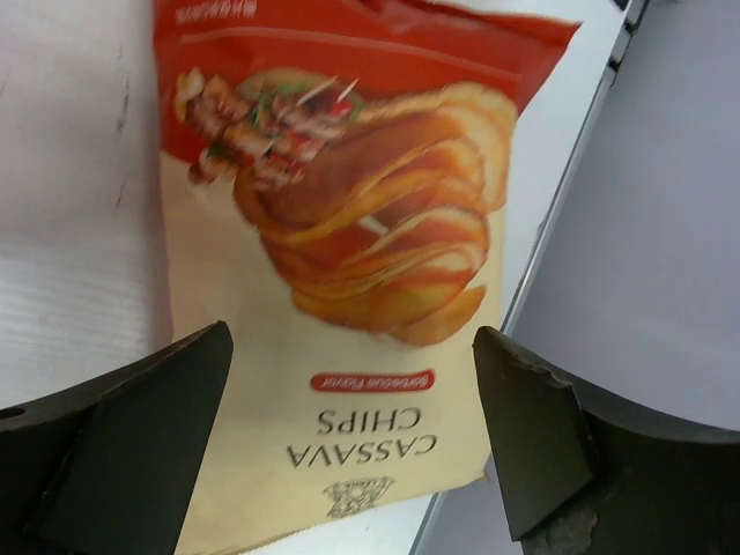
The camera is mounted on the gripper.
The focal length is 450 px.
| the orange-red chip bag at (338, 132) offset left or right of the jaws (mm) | 5 to the left |
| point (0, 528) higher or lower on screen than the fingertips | lower |
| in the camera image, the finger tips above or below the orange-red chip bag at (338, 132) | below |
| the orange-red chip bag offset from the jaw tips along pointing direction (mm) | 56 |
